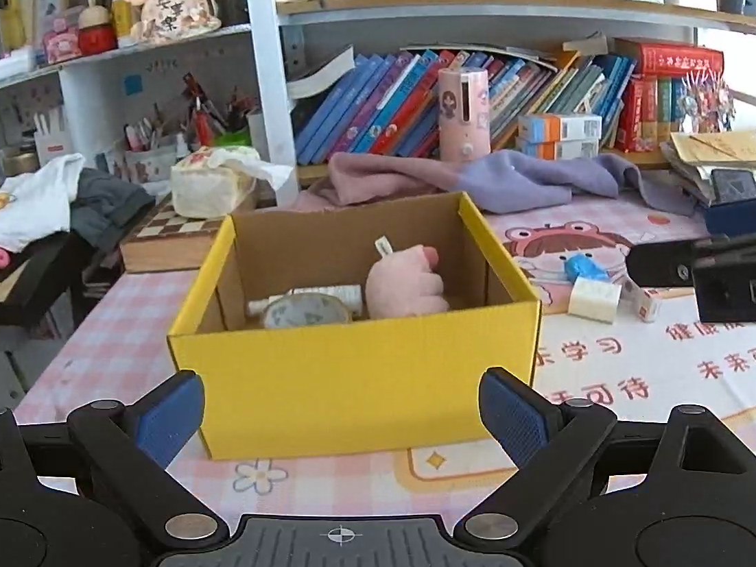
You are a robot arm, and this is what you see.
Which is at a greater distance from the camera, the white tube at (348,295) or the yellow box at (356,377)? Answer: The white tube
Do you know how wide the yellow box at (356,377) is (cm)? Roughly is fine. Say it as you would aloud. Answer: Twenty-four centimetres
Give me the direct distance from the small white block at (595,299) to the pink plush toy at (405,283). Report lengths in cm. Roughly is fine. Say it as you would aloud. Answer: Twenty centimetres
